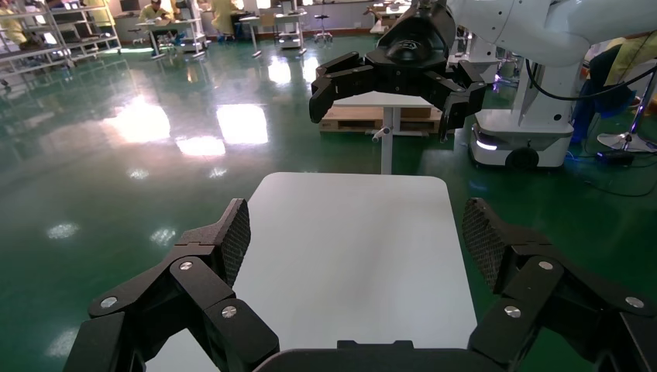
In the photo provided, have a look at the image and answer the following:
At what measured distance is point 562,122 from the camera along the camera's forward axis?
159.7 centimetres

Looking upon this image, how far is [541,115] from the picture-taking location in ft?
5.233

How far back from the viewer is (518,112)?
1.654 m

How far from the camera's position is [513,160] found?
1707 mm

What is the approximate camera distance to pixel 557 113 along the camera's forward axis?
5.163ft

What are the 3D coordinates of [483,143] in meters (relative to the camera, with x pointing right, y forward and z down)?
(0.789, 1.717, -0.237)

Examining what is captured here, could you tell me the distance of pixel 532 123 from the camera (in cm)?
162.6

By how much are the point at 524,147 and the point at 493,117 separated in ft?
0.712

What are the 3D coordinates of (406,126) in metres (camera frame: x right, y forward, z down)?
(0.493, 2.159, -0.406)

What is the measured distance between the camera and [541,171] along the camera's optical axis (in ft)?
5.858

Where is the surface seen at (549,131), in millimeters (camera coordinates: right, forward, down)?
(1060, 1610, -283)

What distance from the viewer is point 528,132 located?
5.331 feet

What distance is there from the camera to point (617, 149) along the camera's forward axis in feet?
5.896
